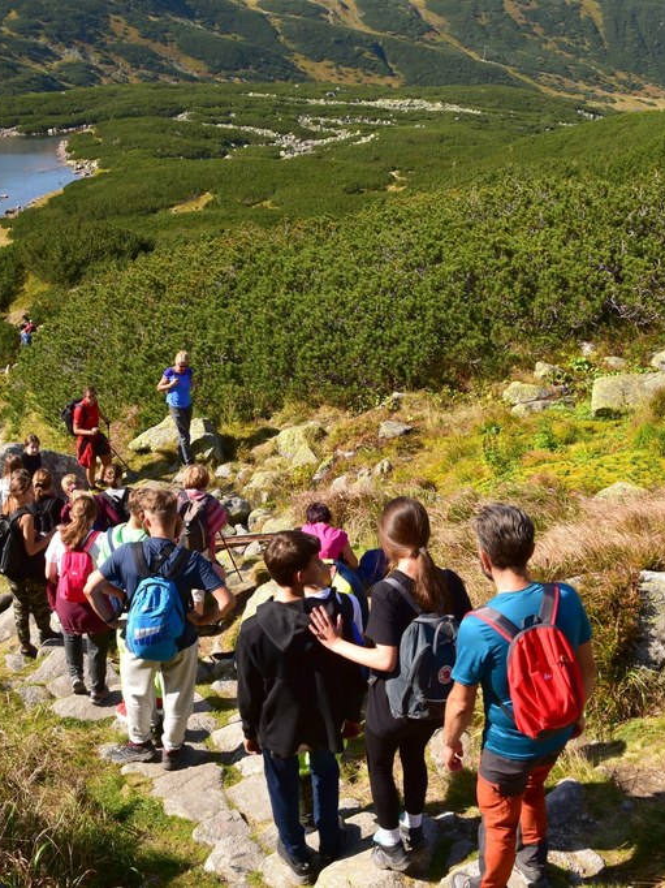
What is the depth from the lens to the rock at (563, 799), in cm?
392.4
